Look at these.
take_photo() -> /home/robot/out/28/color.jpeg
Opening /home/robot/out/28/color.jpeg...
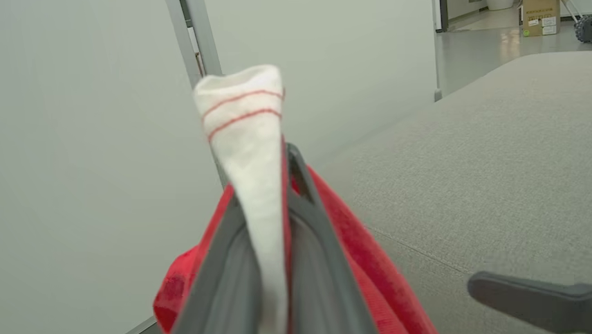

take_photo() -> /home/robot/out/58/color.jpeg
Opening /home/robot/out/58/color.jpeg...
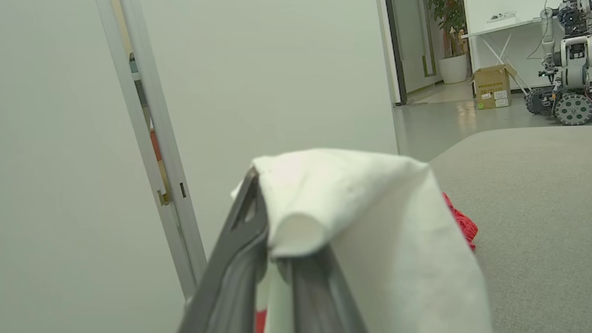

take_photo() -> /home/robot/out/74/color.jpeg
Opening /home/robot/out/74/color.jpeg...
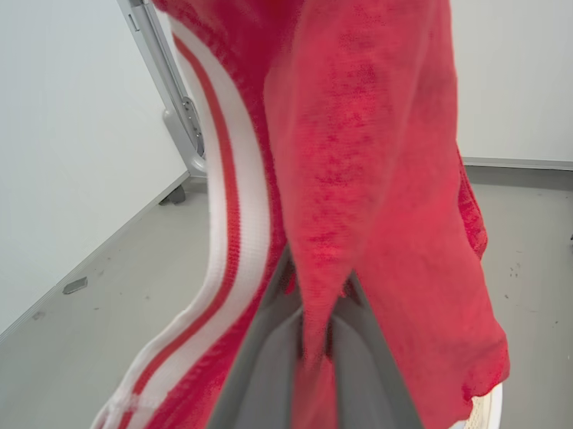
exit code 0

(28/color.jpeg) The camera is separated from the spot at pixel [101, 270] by 68.1 centimeters.
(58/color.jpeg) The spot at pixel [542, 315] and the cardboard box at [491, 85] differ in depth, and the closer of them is the spot at pixel [542, 315].
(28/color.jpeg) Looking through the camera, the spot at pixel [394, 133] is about 74.1 centimeters away.
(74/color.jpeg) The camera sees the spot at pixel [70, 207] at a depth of 78.3 centimeters.
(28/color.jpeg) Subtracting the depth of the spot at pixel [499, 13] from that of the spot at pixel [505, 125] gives -359.9 centimeters.
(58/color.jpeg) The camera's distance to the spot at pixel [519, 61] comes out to 334.6 centimeters.
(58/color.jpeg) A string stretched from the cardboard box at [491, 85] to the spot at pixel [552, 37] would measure 68.3 centimeters.
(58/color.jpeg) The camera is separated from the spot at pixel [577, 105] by 240.1 centimeters.
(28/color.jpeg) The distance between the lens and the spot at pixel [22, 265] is 58.3 centimeters.
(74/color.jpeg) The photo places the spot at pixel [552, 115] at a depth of 67.1 centimeters.
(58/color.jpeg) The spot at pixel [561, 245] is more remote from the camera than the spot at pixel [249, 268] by 46.5 centimeters.
